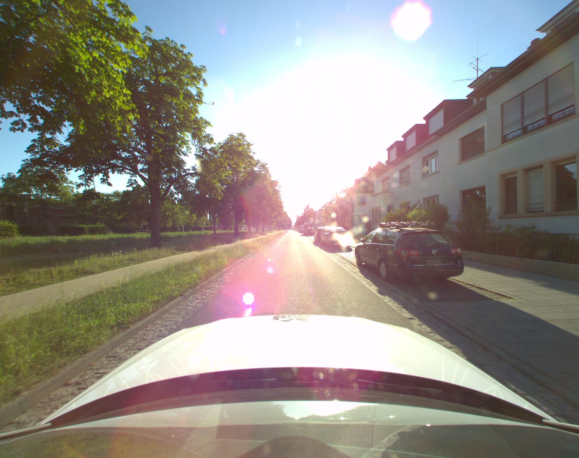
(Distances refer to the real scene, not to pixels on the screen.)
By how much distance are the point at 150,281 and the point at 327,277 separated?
4.87 meters

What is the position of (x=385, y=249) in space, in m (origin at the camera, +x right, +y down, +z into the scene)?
(2.66, 0.57, 6.42)

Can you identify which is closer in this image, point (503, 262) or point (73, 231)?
point (503, 262)

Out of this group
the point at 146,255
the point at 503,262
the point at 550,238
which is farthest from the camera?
the point at 146,255

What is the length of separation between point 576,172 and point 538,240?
2.68 m

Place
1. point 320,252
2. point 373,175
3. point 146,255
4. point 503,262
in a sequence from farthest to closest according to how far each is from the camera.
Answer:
1. point 373,175
2. point 320,252
3. point 146,255
4. point 503,262

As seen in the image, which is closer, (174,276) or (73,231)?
(174,276)

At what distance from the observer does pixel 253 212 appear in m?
43.3

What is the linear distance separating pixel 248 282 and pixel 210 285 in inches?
41.6

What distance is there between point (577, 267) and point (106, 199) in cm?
6894

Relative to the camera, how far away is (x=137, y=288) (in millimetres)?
5080

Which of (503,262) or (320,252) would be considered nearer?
(503,262)

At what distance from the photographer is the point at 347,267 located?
8734 millimetres

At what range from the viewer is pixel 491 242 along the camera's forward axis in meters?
8.37

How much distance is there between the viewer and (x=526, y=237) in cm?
721

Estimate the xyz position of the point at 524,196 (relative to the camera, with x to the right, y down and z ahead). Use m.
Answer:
(9.11, -1.23, 8.98)

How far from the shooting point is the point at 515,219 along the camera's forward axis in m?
9.31

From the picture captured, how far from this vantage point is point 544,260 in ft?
22.4

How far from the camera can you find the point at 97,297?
4.72 m

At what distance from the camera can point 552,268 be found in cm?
625

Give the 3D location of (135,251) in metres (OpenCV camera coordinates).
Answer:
(-8.17, 1.17, 12.20)

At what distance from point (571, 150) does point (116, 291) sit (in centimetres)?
1355

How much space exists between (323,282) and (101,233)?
44.9m
